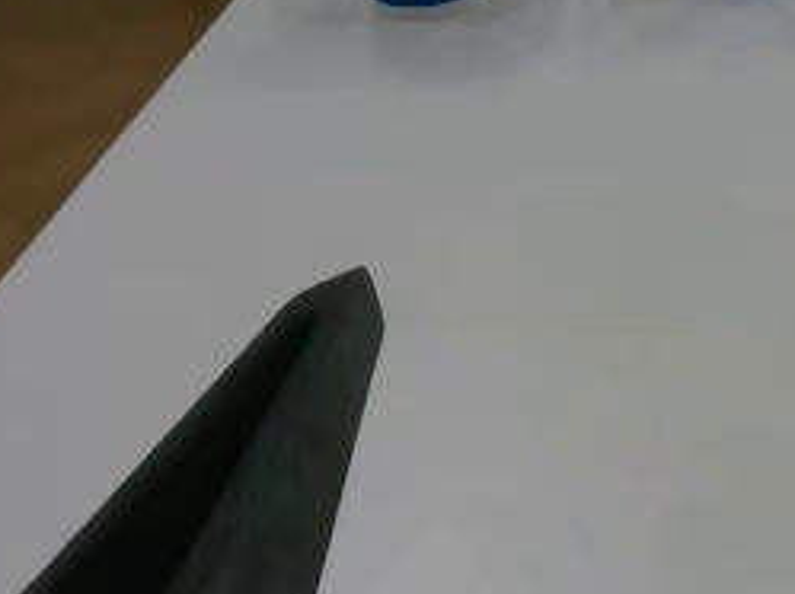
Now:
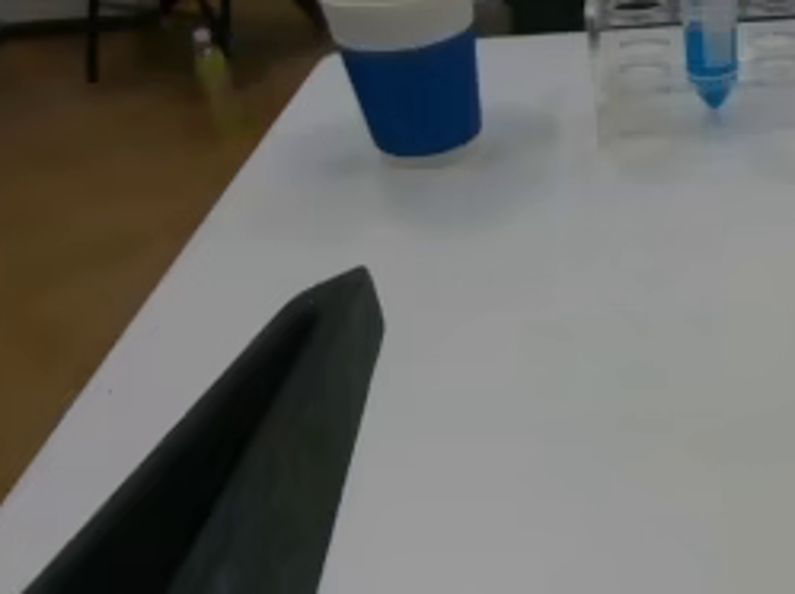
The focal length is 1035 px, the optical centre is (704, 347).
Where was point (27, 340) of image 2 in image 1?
[11, 210]
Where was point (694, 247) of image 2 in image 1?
[709, 116]
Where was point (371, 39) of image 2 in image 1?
out of view
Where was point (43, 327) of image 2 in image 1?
[27, 198]
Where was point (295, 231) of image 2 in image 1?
[278, 81]
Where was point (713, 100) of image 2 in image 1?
out of view
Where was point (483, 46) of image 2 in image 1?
out of view
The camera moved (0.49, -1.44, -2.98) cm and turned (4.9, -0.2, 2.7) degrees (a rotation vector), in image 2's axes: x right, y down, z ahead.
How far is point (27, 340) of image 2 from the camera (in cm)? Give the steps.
Same point in image 1: (11, 210)
Lens distortion: too large to triangulate
Depth by eye ≈ 170.8 cm
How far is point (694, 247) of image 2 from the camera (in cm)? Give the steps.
Same point in image 1: (709, 116)
Lens distortion: small
Without the rotation = (709, 116) rotated by (-4.9, 0.2, -2.7) degrees = (704, 207)
Shift in y = 207 - 247 = -40 px
Pixels from centre = 207 - 347 = -140 px
Depth = (focal length · move down - pixels from centre · move ahead) / shift = (1035 · (-1.44) - (-140) · (-2.98)) / (-40) = (-1490.4 - 417.2) / (-40) = -1907.6 / (-40) = 47.7 cm
